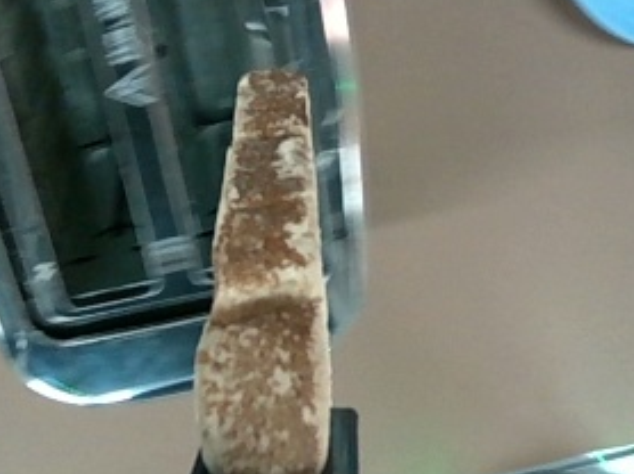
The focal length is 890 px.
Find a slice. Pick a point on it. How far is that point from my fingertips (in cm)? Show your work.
Where the fingertips would meet: at (284, 459), depth: about 16.4 cm
Slice: at (267, 297), depth: about 13.9 cm
Ahead = object depth - fingertip depth = 13.9 - 16.4 = -2.5 cm
Right of the fingertips: about -0.1 cm
Down from the fingertips: about -3.5 cm
Total distance = sqrt(ahead^2 + right^2 + down^2) = sqrt((-2.5)^2 + (-0.1)^2 + (-3.5)^2) = 4.3 cm
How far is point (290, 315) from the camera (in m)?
0.136
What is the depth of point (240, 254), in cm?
14.8
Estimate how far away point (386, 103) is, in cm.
53.1
